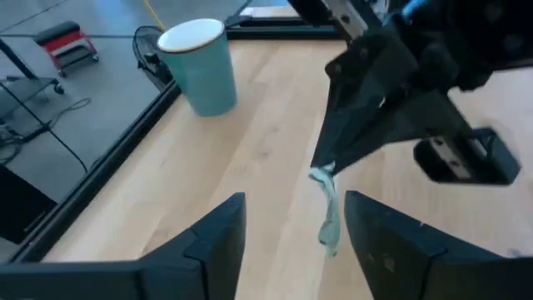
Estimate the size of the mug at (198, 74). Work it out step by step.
True size ≈ 13.4 cm
Endpoints: (188, 22), (207, 115)
Size in pixels = sqrt((207 - 188)^2 + (115 - 22)^2) = 95 px
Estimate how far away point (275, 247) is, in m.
0.264
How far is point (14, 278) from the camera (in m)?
0.035
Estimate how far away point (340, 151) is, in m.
0.145
